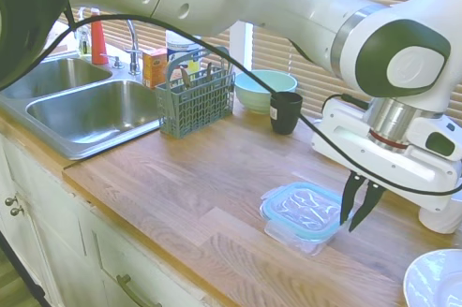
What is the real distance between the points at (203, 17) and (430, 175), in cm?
35.9
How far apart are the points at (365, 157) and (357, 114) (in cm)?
6.1
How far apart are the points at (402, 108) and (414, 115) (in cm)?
1.6
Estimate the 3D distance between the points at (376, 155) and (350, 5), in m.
0.205
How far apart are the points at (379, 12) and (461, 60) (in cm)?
11.6
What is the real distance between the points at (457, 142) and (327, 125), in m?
0.163
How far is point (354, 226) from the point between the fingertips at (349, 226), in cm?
1.9
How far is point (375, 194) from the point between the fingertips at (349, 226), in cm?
7.8
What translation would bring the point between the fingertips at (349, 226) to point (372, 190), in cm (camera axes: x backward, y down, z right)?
5.0, -6.2, 1.5
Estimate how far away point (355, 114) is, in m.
0.512
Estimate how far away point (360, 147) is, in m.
0.515
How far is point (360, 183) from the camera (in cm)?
53.5
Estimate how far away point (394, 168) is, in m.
0.491
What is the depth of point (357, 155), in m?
0.521
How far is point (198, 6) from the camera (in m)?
0.286
